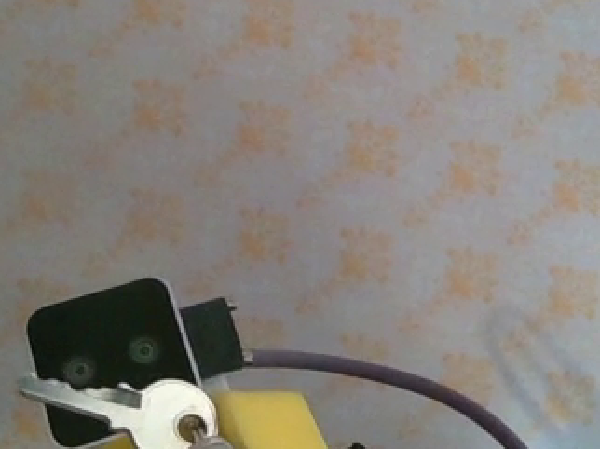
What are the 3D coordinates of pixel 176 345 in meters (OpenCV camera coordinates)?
(-0.036, 0.035, 0.214)

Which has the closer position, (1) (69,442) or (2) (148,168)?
(1) (69,442)

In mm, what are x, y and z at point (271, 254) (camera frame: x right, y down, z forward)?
(-25, 26, 650)

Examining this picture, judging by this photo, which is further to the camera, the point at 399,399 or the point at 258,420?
the point at 399,399

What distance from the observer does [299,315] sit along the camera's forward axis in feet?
2.14

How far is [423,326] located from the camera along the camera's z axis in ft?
2.15

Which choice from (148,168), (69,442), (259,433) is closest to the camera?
(259,433)

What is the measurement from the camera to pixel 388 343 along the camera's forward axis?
2.146 ft

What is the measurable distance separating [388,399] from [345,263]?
5.00 inches

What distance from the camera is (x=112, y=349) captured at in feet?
0.69

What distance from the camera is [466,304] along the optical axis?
65.5 cm

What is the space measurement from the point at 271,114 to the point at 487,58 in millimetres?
201

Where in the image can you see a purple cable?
(489, 420)

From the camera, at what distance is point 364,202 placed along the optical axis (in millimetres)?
651

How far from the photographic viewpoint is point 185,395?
121mm

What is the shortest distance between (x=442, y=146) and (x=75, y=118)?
1.061 feet

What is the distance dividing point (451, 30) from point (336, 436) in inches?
14.84

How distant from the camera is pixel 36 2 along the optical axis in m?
0.64
